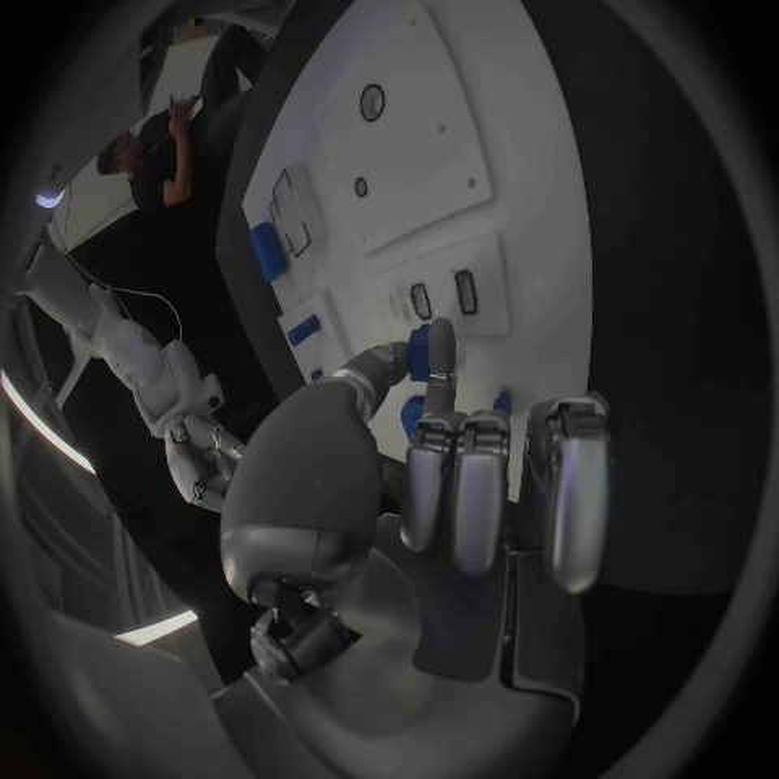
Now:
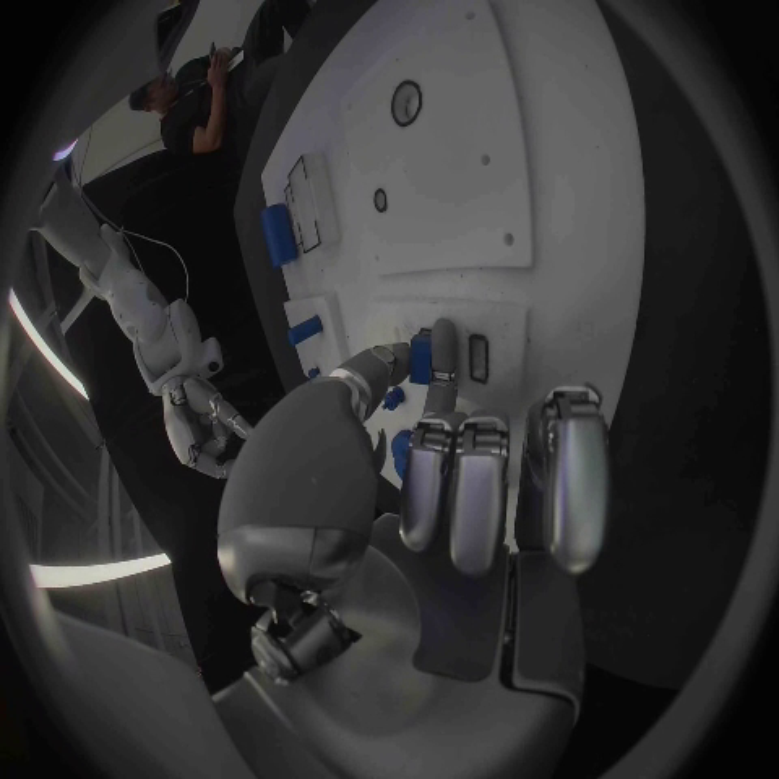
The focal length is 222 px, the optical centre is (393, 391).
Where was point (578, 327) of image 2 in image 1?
[542, 235]
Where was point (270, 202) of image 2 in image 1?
[253, 224]
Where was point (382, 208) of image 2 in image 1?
[363, 193]
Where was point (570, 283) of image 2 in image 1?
[527, 202]
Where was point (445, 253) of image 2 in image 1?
[422, 213]
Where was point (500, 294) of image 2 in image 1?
[473, 232]
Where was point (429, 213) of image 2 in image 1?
[404, 184]
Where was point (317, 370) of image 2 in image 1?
[319, 372]
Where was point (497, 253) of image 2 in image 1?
[464, 198]
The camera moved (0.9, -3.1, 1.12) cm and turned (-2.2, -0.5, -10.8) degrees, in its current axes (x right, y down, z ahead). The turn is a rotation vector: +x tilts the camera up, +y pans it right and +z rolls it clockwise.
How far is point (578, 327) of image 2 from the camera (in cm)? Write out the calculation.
In image 1: (542, 235)
Lens distortion: too large to triangulate
Depth ≈ 7.8 cm
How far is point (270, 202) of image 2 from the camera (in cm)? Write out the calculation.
In image 1: (253, 224)
Lens distortion: too large to triangulate
Depth ≈ 24.2 cm
